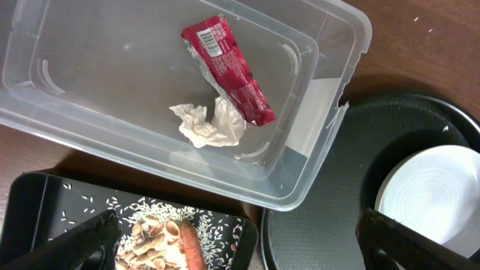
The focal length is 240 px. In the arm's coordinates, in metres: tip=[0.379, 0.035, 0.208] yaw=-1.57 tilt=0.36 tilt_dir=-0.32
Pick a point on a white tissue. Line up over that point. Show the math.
White tissue: at (219, 134)
Spot straight below the gripper: (220, 146)
Offset right in the picture ~ -0.001 m
Offset up in the picture ~ 0.014 m
Picture right, in the arm's axes = (cos(yaw), sin(yaw)) = (cos(-1.57), sin(-1.57)) = (0.001, -1.000)
Picture up, in the arm's axes = (-sin(yaw), cos(yaw)) = (1.000, 0.001)
Move = offset right * picture right + offset up * picture up = -0.001 * (0.001, -1.000) + 0.014 * (1.000, 0.001) = (0.014, 0.001) m
Goal = tip + move = (0.379, 0.035) + (0.014, 0.001) = (0.393, 0.036) m
Distance to move = sqrt(0.014**2 + 0.001**2) = 0.014 m
Already lined up (within 0.02 m)? 0.014 < 0.02, so yes
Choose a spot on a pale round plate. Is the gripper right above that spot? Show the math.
Pale round plate: at (429, 193)
Spot straight below the gripper: (220, 146)
Offset right in the picture ~ 0.307 m
Offset up in the picture ~ -0.079 m
Picture right, in the arm's axes = (cos(yaw), sin(yaw)) = (cos(-1.57), sin(-1.57)) = (0.001, -1.000)
Picture up, in the arm's axes = (-sin(yaw), cos(yaw)) = (1.000, 0.001)
Move = offset right * picture right + offset up * picture up = 0.307 * (0.001, -1.000) + (-0.079) * (1.000, 0.001) = (-0.079, -0.307) m
Goal = tip + move = (0.379, 0.035) + (-0.079, -0.307) = (0.300, -0.272) m
Distance to move = sqrt((-0.079)**2 + (-0.307)**2) = 0.317 m
Lined up (within 0.02 m)? 0.317 >= 0.02, so no
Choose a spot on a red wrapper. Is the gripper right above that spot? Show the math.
Red wrapper: at (208, 36)
Spot straight below the gripper: (220, 146)
Offset right in the picture ~ -0.012 m
Offset up in the picture ~ 0.123 m
Picture right, in the arm's axes = (cos(yaw), sin(yaw)) = (cos(-1.57), sin(-1.57)) = (0.001, -1.000)
Picture up, in the arm's axes = (-sin(yaw), cos(yaw)) = (1.000, 0.001)
Move = offset right * picture right + offset up * picture up = -0.012 * (0.001, -1.000) + 0.123 * (1.000, 0.001) = (0.123, 0.012) m
Goal = tip + move = (0.379, 0.035) + (0.123, 0.012) = (0.502, 0.047) m
Distance to move = sqrt(0.123**2 + 0.012**2) = 0.124 m
Lined up (within 0.02 m)? 0.124 >= 0.02, so no
